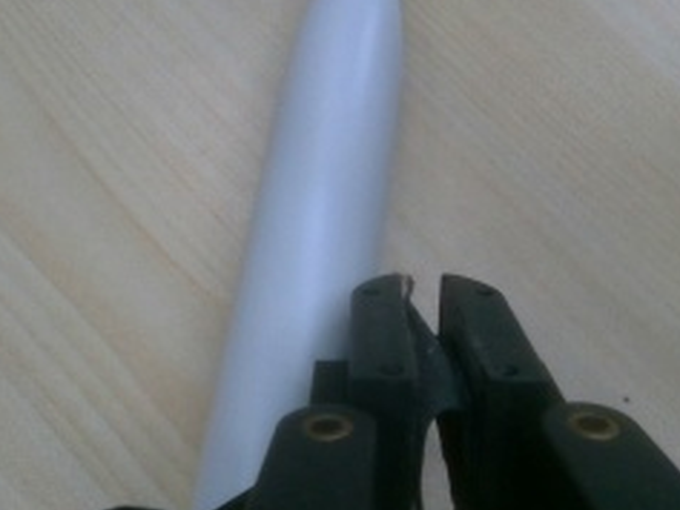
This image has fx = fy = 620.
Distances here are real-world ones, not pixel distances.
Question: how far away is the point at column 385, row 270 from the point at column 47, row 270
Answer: around 2.7 inches

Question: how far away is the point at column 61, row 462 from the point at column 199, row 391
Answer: around 1.1 inches

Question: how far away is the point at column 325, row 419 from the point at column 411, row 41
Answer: around 4.2 inches

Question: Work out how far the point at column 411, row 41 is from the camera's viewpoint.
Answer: around 6.0 inches

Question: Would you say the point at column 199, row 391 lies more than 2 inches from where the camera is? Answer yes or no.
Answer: yes

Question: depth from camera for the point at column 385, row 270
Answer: around 5.2 inches

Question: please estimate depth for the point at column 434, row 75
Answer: around 5.9 inches

